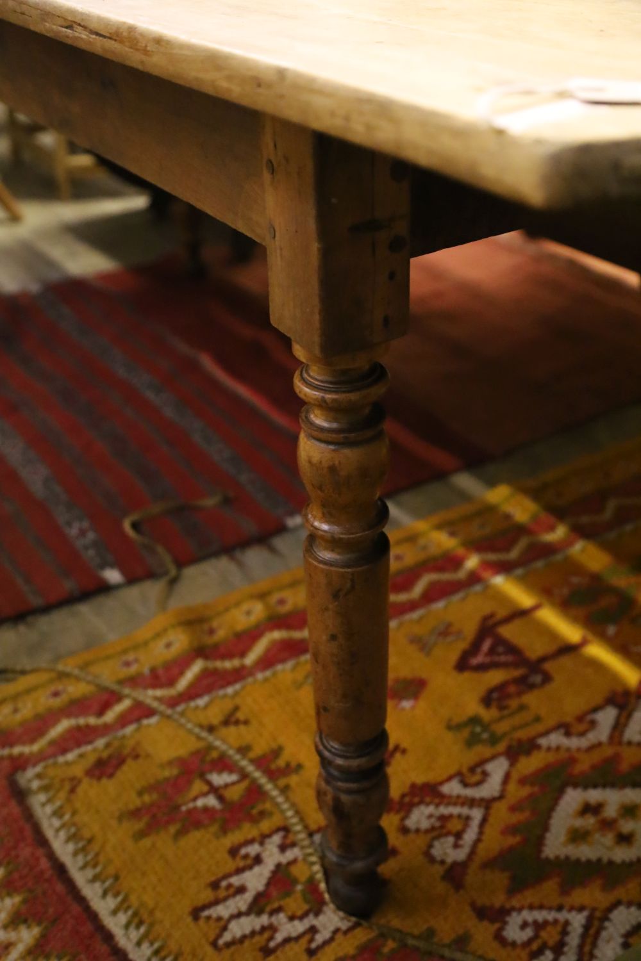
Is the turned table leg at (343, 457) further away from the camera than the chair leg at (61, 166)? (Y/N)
N
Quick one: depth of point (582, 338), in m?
2.690 m from the camera.
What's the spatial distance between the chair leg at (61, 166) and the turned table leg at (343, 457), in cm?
Around 251.5 cm, point to point.
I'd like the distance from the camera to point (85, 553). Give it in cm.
Roughly 209.9 cm from the viewpoint.
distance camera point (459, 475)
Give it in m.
Approximately 2.271 m.
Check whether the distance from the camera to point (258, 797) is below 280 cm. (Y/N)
Y
